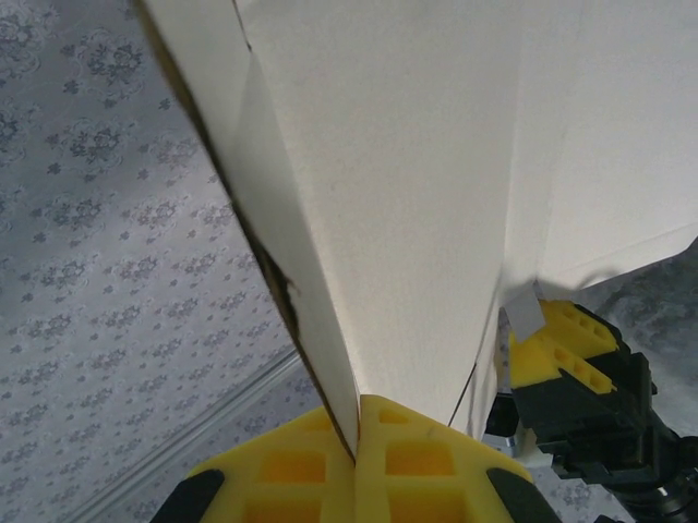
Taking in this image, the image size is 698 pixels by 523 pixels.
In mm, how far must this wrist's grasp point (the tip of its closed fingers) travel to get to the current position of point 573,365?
213

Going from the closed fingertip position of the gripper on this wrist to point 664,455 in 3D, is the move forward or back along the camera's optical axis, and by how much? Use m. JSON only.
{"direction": "forward", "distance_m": 0.164}

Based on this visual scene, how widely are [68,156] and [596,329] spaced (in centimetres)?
50.6

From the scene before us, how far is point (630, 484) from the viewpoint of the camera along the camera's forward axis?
0.262 metres

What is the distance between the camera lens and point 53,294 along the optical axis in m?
0.521

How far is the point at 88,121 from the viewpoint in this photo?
16.87 inches

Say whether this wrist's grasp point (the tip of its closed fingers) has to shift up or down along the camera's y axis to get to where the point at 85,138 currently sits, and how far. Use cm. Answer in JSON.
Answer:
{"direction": "up", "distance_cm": 16.3}

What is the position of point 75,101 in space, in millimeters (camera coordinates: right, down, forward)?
(-268, -157, 412)

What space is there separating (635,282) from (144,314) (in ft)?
2.076

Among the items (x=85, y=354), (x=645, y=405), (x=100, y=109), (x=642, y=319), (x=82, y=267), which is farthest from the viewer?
(x=85, y=354)

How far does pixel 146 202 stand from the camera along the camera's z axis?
52.1 centimetres

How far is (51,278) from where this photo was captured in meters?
0.508

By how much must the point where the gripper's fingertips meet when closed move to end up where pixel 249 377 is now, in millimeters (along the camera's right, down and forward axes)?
(-216, 210, 810)

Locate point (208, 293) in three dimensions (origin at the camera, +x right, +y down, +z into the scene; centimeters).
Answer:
(-22.7, 5.1, 68.3)

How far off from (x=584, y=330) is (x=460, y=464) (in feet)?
0.810

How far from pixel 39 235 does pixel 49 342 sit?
0.565ft

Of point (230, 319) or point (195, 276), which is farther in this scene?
point (230, 319)

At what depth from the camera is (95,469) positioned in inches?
30.59

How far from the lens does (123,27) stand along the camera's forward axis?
15.65 inches

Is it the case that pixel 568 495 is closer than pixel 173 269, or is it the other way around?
pixel 173 269

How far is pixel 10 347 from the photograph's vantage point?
529 millimetres

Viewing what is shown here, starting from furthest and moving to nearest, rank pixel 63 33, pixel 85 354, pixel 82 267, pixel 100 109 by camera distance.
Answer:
pixel 85 354
pixel 82 267
pixel 100 109
pixel 63 33

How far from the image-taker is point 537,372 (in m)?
0.261

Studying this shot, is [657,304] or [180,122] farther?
[180,122]

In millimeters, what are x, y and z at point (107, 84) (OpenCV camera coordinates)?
(-241, -176, 418)

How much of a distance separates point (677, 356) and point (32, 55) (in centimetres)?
69.7

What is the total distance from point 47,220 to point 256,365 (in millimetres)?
524
